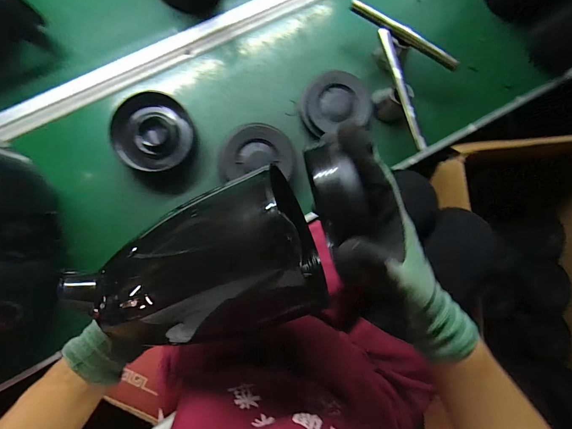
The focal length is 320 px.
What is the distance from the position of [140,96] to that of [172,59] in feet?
0.344

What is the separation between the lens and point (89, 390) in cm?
30.1

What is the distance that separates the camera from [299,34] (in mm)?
568

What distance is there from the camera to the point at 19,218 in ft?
1.324

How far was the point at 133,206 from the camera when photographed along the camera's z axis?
52.5 centimetres

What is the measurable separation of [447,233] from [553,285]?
0.466m

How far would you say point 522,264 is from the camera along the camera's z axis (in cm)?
78.4

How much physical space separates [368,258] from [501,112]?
587 millimetres

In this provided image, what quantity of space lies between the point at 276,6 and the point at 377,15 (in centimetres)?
17.5

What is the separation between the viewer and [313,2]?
0.562 meters

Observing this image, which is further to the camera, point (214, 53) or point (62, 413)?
point (214, 53)

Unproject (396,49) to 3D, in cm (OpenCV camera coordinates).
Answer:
(18.6, -27.6, 54.5)

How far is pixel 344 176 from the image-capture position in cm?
22.8

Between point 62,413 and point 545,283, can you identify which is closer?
point 62,413

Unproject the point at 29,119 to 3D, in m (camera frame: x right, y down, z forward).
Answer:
(-0.383, -0.142, 0.486)

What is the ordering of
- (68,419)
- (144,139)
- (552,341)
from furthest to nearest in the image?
(552,341) → (144,139) → (68,419)

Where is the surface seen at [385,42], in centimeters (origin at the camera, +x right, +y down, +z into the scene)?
(15.9, -27.6, 52.1)

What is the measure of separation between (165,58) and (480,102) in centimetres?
58.5

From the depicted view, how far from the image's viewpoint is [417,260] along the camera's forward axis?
0.820 ft

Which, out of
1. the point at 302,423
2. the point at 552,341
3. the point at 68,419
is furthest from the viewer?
the point at 552,341

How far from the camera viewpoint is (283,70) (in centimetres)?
56.6

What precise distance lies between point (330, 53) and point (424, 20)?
0.675ft

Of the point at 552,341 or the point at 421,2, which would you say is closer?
the point at 421,2
